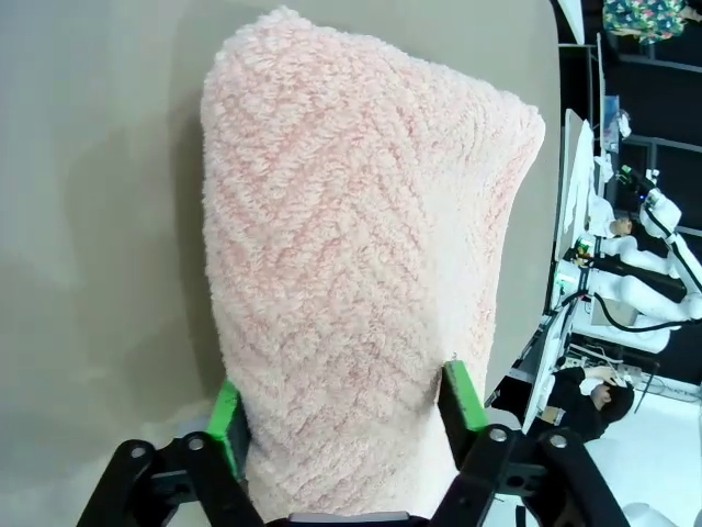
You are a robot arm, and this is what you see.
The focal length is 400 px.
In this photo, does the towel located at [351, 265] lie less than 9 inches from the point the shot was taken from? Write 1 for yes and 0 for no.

1

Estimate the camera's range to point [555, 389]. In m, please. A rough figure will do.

Maybe 1.87 metres.

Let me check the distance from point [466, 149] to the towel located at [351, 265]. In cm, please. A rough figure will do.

It's about 7 centimetres.

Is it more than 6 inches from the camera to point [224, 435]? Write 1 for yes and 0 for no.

0

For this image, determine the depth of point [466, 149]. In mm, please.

It's 139 millimetres away.

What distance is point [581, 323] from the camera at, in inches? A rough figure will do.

Its depth is about 97 inches.

